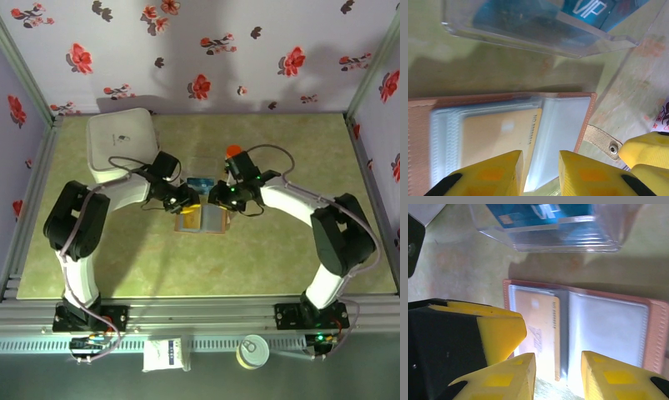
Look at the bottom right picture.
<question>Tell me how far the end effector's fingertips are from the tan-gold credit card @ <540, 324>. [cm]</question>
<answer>7.8</answer>
